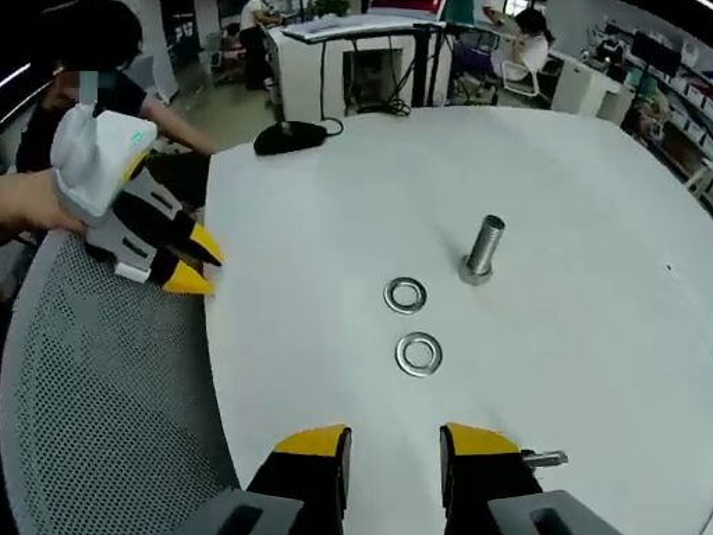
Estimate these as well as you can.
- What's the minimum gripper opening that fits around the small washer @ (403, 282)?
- My estimate is 1.4 in.
